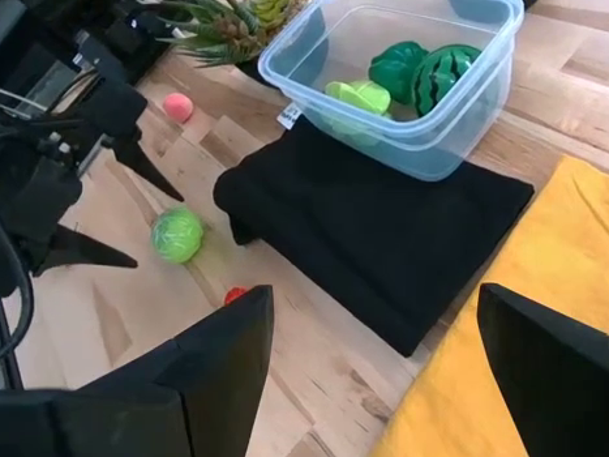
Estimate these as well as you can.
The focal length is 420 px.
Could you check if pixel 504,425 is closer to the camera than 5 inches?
No
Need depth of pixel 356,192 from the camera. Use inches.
13.3 inches
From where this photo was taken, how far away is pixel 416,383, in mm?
256 millimeters
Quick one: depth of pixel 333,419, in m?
0.285 meters
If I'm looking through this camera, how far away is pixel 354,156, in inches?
14.0 inches
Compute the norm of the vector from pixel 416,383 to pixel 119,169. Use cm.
46.5 centimeters
